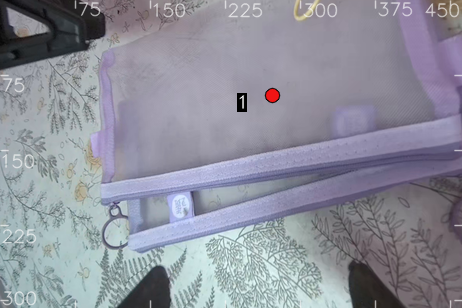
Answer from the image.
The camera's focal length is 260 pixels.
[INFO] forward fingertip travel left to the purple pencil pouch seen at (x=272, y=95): 9.8 centimetres
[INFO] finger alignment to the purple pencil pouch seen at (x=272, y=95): right: 0.8 centimetres, up: 3.4 centimetres
